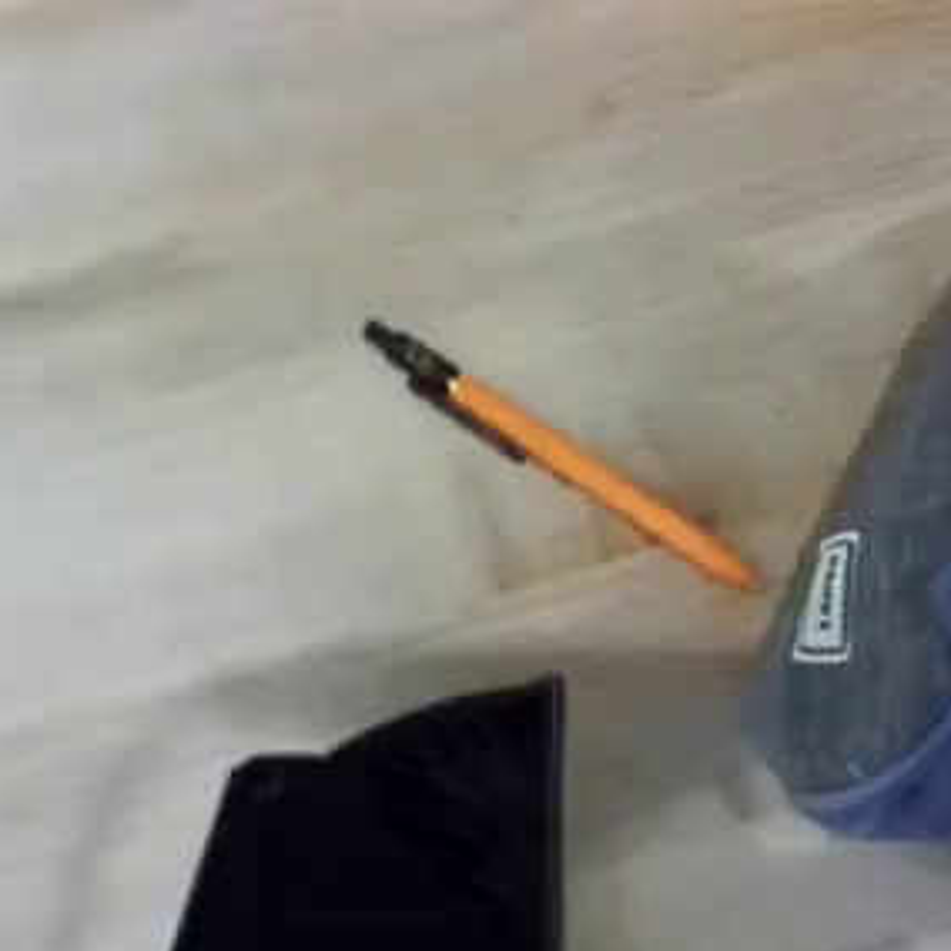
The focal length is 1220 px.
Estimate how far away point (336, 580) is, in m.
0.377
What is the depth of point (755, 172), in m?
0.404
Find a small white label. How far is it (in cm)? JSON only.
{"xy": [828, 597], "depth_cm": 34.5}
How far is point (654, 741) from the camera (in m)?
0.378
